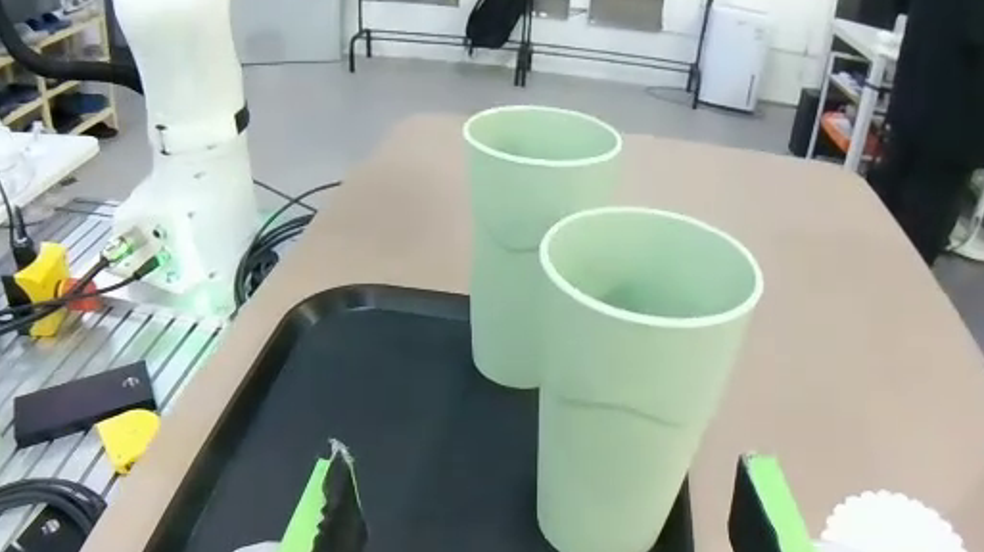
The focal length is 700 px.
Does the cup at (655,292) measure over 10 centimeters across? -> Nope
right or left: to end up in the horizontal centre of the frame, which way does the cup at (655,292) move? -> Left
